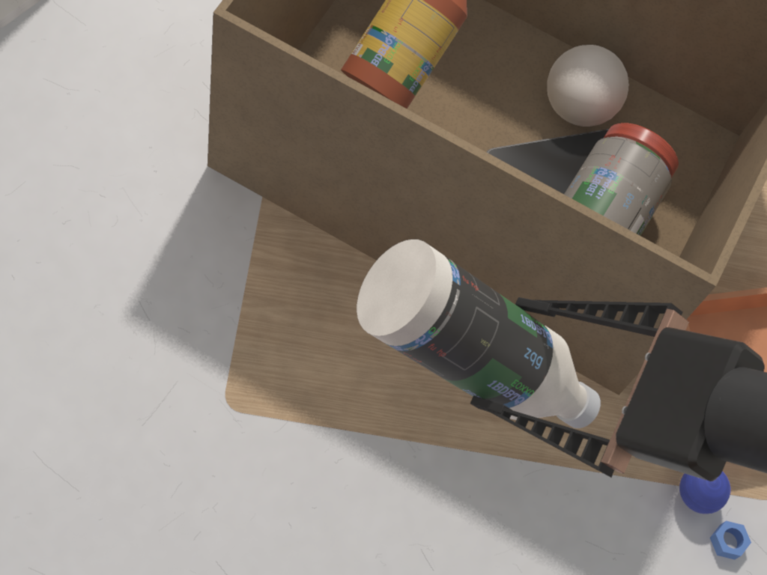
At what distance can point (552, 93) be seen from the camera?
3.803 feet

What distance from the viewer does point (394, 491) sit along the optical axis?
1031 millimetres

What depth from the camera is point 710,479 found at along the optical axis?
712 millimetres

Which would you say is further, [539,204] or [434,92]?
[434,92]

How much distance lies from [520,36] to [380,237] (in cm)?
27.9

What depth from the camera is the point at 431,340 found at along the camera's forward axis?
79.4cm

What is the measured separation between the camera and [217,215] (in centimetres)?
111.0

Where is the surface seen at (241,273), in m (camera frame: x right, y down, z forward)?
(-0.118, -0.012, 1.091)

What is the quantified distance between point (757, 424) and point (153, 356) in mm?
536

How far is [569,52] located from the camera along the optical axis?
3.798 ft

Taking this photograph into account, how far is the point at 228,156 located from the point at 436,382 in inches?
10.06

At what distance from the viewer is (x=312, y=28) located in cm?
119.3

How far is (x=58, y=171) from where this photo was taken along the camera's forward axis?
110.6 cm

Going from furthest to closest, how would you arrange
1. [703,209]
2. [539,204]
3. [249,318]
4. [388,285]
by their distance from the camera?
[703,209], [249,318], [539,204], [388,285]

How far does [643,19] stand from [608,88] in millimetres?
74

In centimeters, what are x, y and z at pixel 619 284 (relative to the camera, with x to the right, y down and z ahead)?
(17.1, -0.2, 95.3)

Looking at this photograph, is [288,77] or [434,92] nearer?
[288,77]
